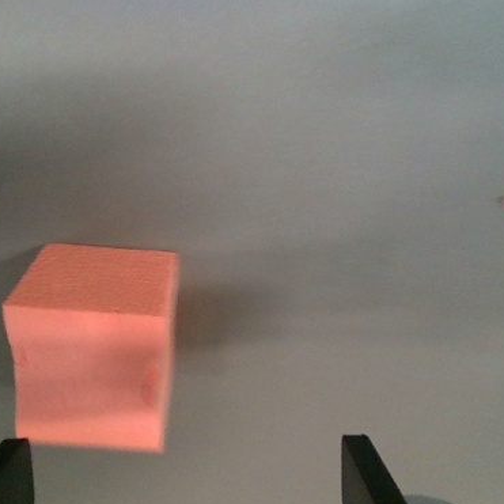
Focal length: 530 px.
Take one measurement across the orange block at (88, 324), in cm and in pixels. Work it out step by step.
Real span ≈ 8.2 cm
Edge pixels: (80, 445), (94, 247)
Apparent span = sqrt((94 - 80)^2 + (445 - 247)^2) = 198 px
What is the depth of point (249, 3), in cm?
19.9
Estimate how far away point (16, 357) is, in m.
0.192
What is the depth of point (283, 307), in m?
0.249
